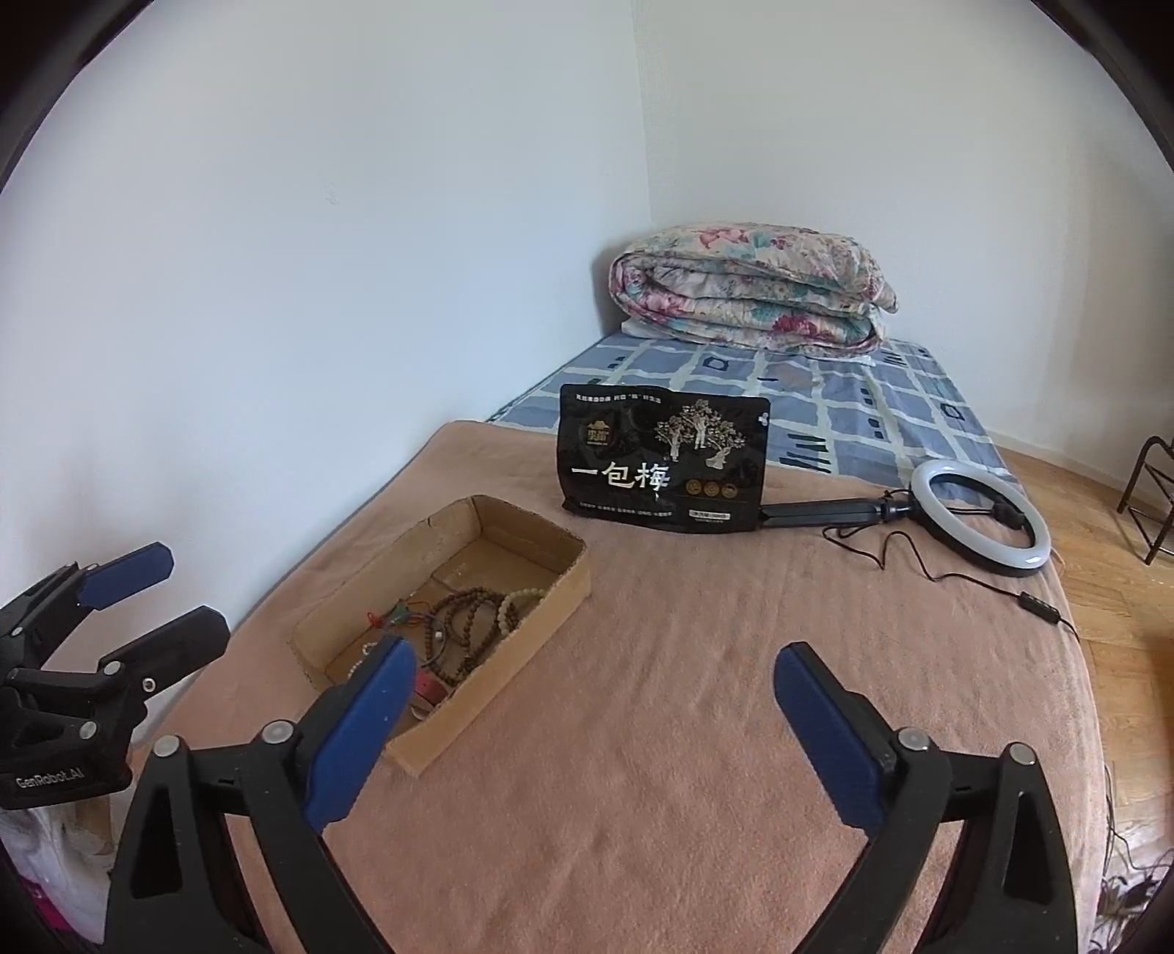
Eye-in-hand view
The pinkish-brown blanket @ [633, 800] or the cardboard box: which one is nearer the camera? pinkish-brown blanket
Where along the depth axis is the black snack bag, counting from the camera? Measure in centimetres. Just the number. 49.9
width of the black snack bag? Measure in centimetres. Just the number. 15.8
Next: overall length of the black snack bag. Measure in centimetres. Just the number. 23.4
